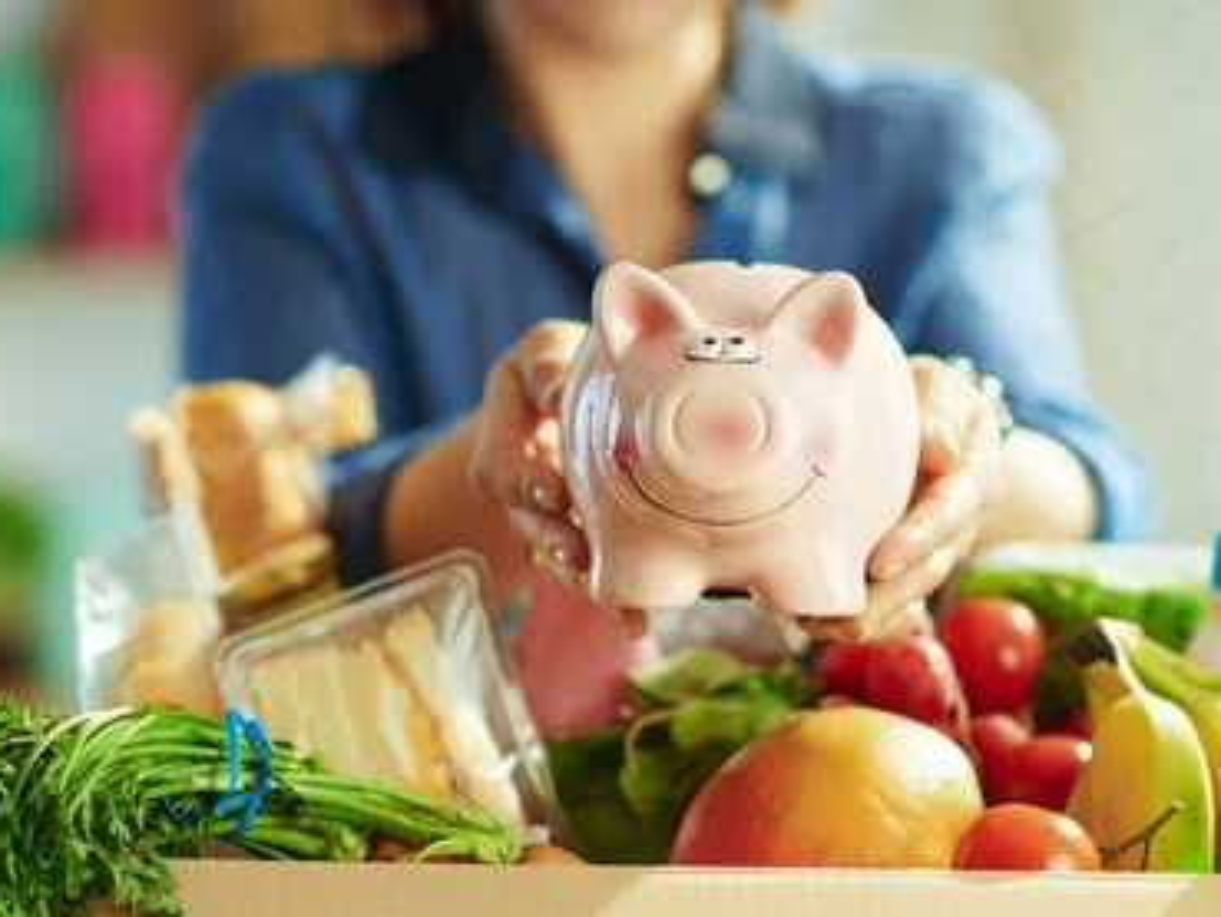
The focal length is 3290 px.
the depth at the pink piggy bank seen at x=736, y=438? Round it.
96 cm
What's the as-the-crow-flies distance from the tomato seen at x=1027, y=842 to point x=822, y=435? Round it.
14 cm
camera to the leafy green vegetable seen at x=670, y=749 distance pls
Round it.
115 cm
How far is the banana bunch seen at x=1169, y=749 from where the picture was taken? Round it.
105 cm
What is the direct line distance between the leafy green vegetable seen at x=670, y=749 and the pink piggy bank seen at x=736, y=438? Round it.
21 cm
